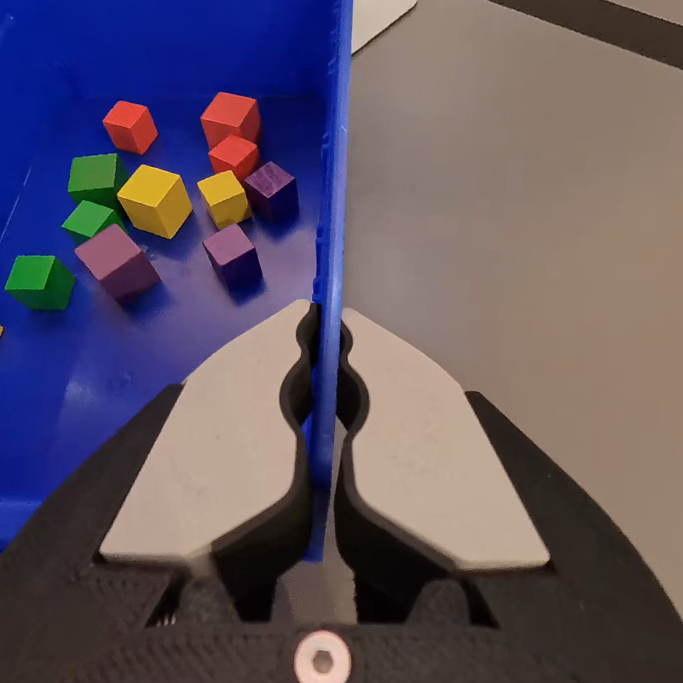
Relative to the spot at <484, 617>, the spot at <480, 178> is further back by 22.1 cm.
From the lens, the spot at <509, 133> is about 29.8 cm away.
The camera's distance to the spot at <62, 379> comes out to 21.8 cm.
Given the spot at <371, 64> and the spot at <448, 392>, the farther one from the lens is the spot at <371, 64>.
